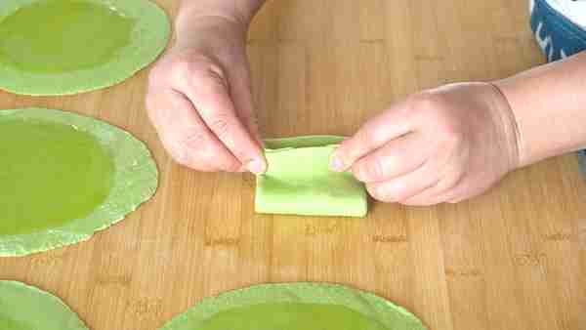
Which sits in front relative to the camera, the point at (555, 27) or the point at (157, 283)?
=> Of the point at (555, 27) and the point at (157, 283), the camera is closer to the point at (157, 283).
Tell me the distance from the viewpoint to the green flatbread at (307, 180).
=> From the viewpoint of this photo, the green flatbread at (307, 180) is 82.8 cm away.
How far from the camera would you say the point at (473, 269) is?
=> The point at (473, 269) lies at roughly 79.7 cm from the camera.
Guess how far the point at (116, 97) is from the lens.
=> In camera coordinates, the point at (116, 97) has a depth of 91.4 cm.
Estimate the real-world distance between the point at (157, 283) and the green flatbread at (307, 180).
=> A string stretched from the point at (157, 283) to the green flatbread at (307, 180) would measure 12.6 cm.
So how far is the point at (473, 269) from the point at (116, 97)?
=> In the real scene, the point at (473, 269) and the point at (116, 97) are separated by 30.4 cm, point to point.
